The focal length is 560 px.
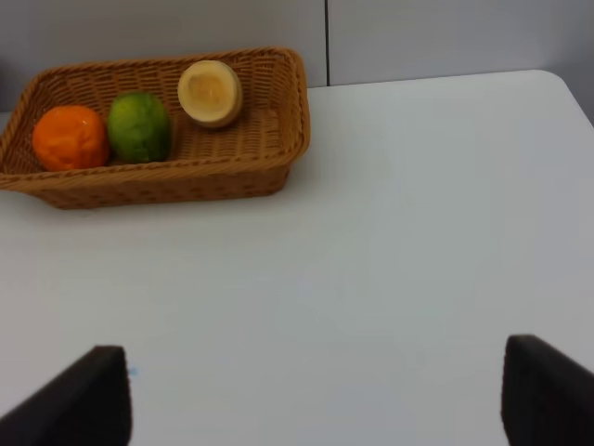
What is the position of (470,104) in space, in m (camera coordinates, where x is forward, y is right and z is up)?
(0.630, 0.195, 0.137)

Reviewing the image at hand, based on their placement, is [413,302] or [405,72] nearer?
[413,302]

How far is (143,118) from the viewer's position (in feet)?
1.751

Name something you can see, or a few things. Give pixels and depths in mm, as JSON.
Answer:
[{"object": "tan basket", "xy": [288, 111], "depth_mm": 582}]

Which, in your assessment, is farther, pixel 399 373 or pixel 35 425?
pixel 399 373

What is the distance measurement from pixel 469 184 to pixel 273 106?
23.2 centimetres

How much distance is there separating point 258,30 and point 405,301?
0.340 metres

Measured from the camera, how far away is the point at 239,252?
1.648 feet

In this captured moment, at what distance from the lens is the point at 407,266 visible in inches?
18.77

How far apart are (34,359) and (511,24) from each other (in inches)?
22.51

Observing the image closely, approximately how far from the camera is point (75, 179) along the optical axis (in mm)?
479

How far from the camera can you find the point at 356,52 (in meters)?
0.637

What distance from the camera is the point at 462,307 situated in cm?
44.3

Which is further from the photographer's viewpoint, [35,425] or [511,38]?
[511,38]

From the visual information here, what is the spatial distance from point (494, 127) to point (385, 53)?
148 millimetres

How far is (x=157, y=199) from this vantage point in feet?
1.772

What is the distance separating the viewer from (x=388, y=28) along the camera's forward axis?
614mm

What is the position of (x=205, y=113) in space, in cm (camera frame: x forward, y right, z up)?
(57.6, -9.2, 11.7)
